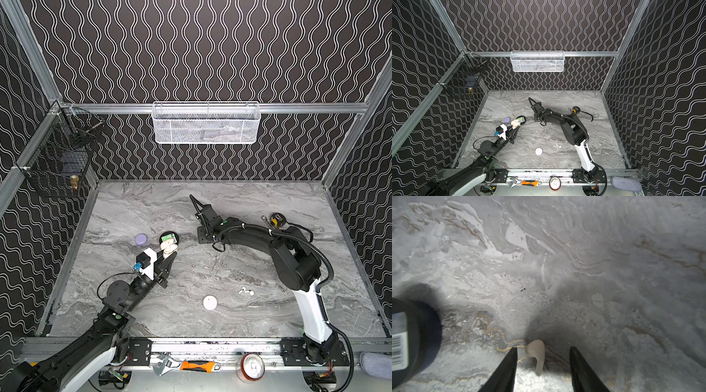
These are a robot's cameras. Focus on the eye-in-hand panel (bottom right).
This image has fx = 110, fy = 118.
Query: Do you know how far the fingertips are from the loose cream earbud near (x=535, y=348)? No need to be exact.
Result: Estimated at 13 millimetres.
